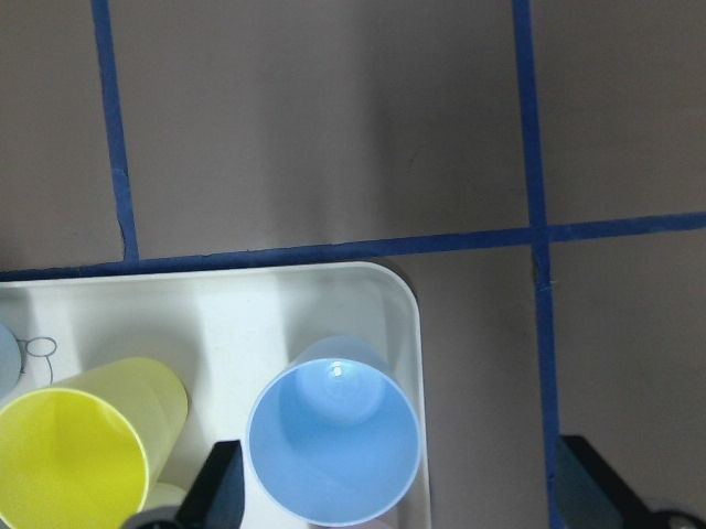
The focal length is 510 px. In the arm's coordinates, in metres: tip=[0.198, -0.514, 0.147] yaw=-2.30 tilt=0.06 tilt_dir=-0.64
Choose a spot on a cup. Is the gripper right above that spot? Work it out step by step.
Cup: at (334, 438)
Where the gripper would land: (380, 352)
Offset right in the image ≈ -0.027 m
Offset up in the image ≈ -0.045 m
Image right, in the arm's axes = (cos(yaw), sin(yaw)) = (cos(-2.30), sin(-2.30)) = (-0.666, -0.746)
Image up, in the arm's axes = (-sin(yaw), cos(yaw)) = (0.746, -0.666)
Move = offset right × image right + offset up × image up = -0.027 × (-0.666, -0.746) + (-0.045) × (0.746, -0.666) = (-0.016, 0.050) m
Target = tip + move = (0.198, -0.514) + (-0.016, 0.050) = (0.182, -0.464) m
Distance to move = √((-0.016)² + 0.050²) = 0.052 m
Lined up (within 0.02 m)? 0.052 ≥ 0.02, so no
